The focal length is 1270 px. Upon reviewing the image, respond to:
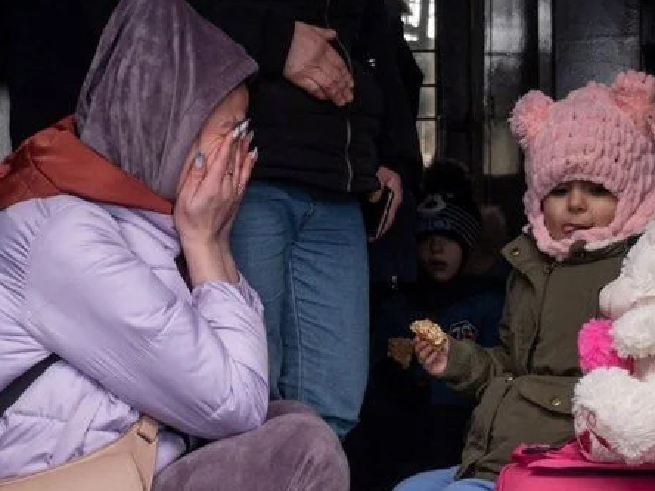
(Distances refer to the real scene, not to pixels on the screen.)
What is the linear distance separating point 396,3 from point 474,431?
2.59m

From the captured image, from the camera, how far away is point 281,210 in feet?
9.13

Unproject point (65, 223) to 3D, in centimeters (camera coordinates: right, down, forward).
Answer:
(-47, -4, 227)

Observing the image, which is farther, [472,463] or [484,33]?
[484,33]

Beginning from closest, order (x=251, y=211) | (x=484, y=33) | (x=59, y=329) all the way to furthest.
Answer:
(x=59, y=329)
(x=251, y=211)
(x=484, y=33)

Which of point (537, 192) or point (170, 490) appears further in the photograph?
point (537, 192)

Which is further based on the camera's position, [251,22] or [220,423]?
[251,22]

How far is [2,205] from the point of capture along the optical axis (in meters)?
2.47

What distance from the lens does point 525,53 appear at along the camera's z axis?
4.76 metres

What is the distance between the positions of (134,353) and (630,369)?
0.85 metres

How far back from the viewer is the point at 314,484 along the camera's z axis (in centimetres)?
241

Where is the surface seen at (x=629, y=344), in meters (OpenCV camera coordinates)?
(0.47, 0.15, 2.00)

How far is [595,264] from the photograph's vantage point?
2.66 meters

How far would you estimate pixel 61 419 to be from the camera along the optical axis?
2268mm

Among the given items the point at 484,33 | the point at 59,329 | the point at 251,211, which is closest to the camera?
the point at 59,329

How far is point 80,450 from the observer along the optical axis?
7.44ft

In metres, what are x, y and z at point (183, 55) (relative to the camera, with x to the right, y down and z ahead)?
(-0.28, -0.36, 2.46)

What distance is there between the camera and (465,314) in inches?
162

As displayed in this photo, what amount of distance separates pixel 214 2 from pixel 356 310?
0.76 m

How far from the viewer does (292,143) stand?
2.78 metres

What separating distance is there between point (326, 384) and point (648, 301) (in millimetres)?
960

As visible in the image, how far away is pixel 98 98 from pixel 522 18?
2.65 meters

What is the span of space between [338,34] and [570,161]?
717 millimetres
